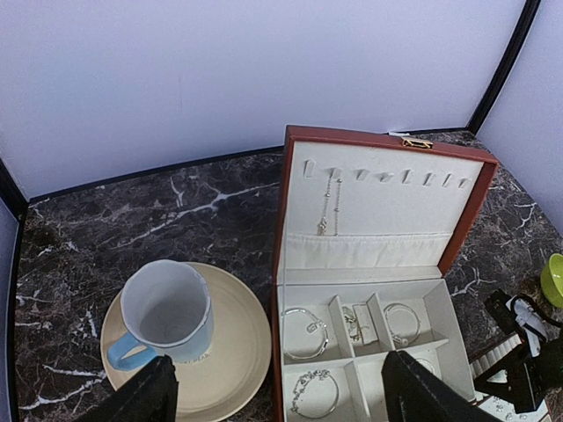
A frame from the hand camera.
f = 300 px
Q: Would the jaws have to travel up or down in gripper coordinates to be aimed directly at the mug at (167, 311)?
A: Down
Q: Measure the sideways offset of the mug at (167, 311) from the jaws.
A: Left by 12 centimetres
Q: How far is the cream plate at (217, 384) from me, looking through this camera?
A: ~30 centimetres
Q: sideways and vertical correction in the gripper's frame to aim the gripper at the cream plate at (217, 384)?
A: Left by 7 centimetres; down by 21 centimetres
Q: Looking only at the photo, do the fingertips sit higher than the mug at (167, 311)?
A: No
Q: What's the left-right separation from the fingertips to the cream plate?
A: Left by 7 centimetres
